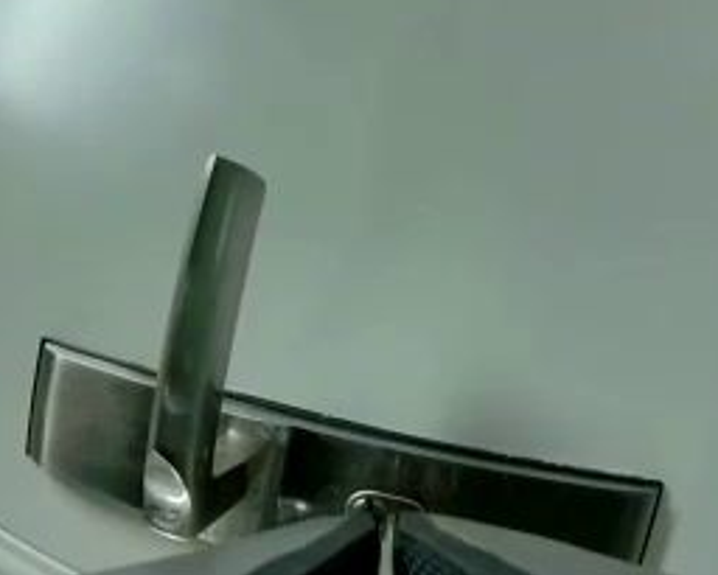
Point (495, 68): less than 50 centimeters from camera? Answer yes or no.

yes

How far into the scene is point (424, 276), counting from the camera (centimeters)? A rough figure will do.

19 centimeters

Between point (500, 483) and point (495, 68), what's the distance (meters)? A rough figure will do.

0.20 meters

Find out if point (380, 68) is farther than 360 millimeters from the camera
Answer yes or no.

no

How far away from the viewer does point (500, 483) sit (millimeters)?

156 millimeters

